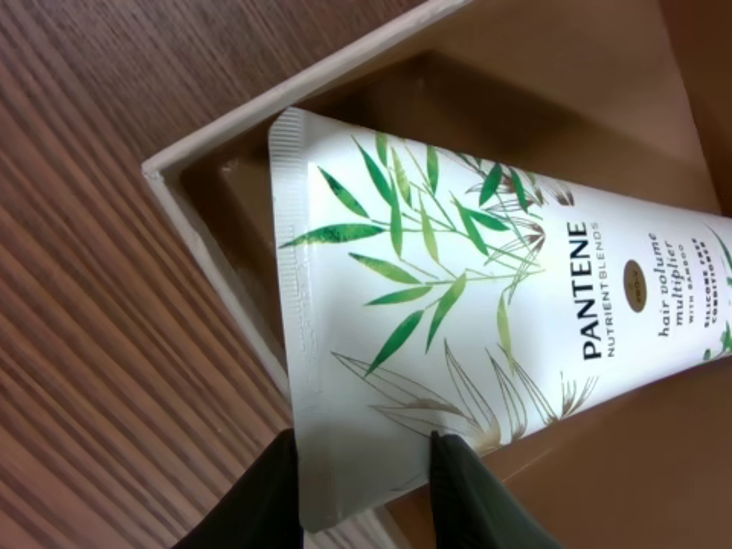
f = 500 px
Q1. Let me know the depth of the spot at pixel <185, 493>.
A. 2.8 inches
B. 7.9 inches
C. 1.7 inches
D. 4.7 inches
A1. B. 7.9 inches

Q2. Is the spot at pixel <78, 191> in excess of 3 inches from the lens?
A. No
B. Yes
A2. B. Yes

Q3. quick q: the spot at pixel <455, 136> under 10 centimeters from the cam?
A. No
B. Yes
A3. A. No

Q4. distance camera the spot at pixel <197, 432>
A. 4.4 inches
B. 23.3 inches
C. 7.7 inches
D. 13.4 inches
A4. C. 7.7 inches

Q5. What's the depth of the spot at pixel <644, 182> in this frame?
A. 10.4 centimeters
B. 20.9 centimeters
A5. B. 20.9 centimeters

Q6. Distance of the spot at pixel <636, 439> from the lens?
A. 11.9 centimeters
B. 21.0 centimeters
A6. B. 21.0 centimeters

